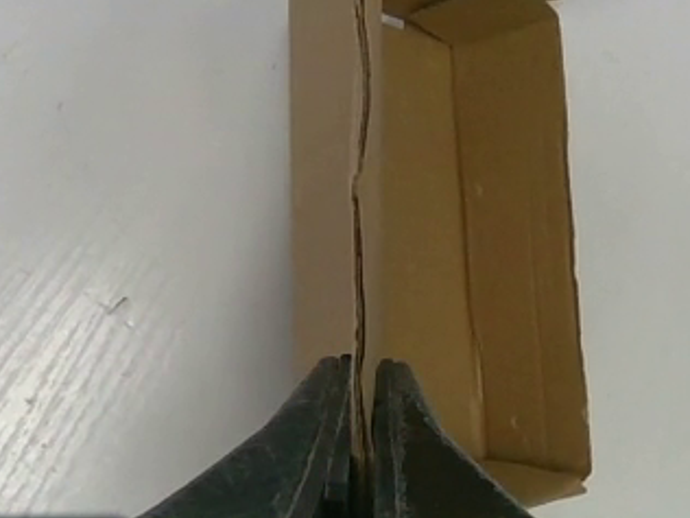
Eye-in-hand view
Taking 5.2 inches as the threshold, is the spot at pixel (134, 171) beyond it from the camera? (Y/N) Y
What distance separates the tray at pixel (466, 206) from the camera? Approximately 13.2 inches.
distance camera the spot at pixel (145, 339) Maybe 12.2 inches.
